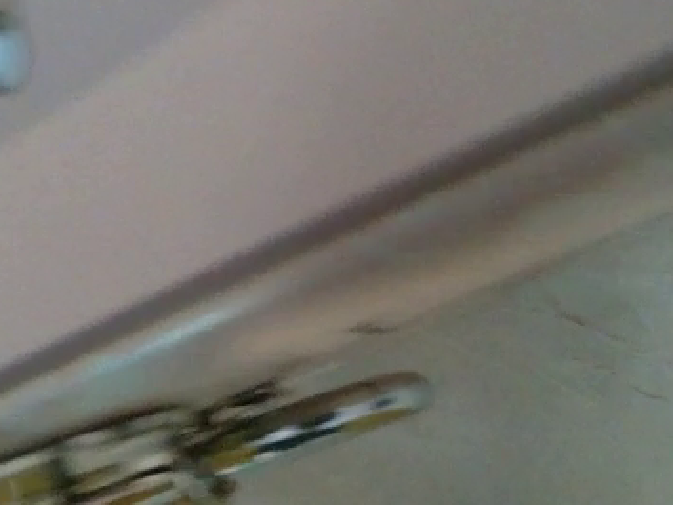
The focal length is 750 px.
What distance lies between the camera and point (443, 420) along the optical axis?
11.7cm

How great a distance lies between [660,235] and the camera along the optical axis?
0.113 meters

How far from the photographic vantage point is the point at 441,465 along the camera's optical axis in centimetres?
11.6

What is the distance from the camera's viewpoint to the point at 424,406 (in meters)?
0.108

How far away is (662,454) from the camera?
0.357 feet

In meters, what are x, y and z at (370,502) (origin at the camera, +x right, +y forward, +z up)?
(0.005, 0.118, -0.040)

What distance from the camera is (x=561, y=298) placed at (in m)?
0.115

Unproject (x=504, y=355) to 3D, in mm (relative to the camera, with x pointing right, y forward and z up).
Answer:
(26, 116, -16)

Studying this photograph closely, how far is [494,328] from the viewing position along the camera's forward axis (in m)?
0.117

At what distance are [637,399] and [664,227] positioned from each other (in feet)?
0.083

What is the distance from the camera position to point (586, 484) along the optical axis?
11.1 cm

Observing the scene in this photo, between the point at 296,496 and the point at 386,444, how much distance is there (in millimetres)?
18
